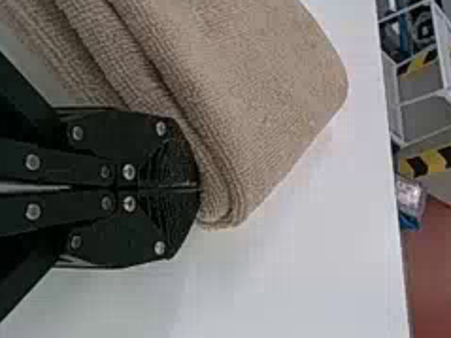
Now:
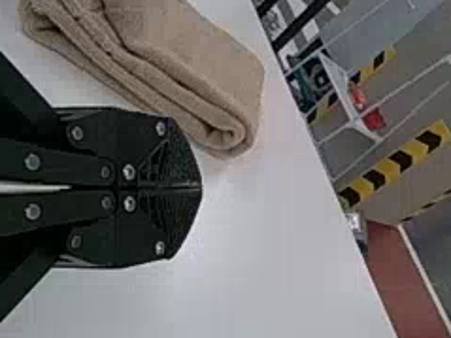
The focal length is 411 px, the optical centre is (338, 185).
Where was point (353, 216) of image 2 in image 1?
[415, 189]
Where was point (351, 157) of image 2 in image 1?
[432, 126]
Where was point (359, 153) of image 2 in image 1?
[441, 125]
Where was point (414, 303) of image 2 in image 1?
[448, 291]
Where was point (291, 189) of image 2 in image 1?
[343, 243]
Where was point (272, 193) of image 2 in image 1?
[314, 252]
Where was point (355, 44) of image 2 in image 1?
out of view
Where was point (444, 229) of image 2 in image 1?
out of view
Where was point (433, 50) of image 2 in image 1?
out of view
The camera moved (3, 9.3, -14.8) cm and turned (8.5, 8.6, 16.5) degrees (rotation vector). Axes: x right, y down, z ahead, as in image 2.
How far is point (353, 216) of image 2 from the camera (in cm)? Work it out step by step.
Match in image 1: (415, 189)
Lens distortion: small
With the camera's turn undone = (415, 189) rotated by (-8.5, -8.6, -16.5) degrees = (360, 236)
Disparity in y = 236 − 216 = 20 px
Pixels from centre = 236 − 185 = 51 px
Depth = (focal length × move down − pixels from centre × move ahead) / disparity = (411 × 9.3 − 51 × (-14.8)) / 20 = (3822.3 − (-754.8)) / 20 = 4577.1 / 20 = 228.9 cm
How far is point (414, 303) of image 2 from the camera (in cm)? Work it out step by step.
Match in image 1: (448, 291)
Lens distortion: small
With the camera's turn undone = (448, 291) rotated by (-8.5, -8.6, -16.5) degrees = (422, 325)
Disparity in y = 325 − 303 = 22 px
Pixels from centre = 325 − 185 = 140 px
Depth = (focal length × move down − pixels from centre × move ahead) / disparity = (411 × 9.3 − 140 × (-14.8)) / 22 = (3822.3 − (-2072)) / 22 = 5894.3 / 22 = 267.9 cm
